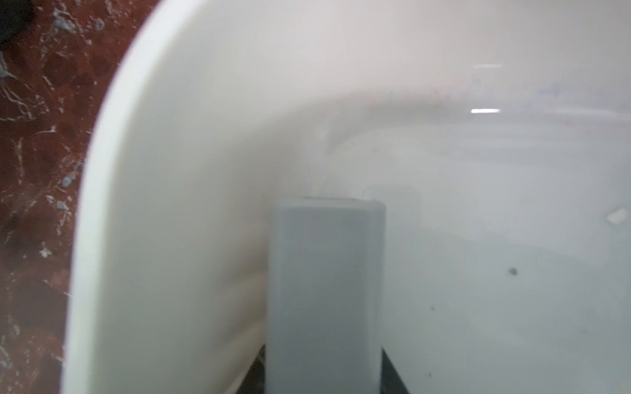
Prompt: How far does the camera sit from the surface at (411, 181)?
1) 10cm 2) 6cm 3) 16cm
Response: 1

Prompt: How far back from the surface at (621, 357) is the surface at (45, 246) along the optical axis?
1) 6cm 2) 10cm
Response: 1

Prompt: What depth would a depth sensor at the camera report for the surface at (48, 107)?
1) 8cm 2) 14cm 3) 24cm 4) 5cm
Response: 2

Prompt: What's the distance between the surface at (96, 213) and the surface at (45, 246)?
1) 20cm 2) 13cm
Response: 2

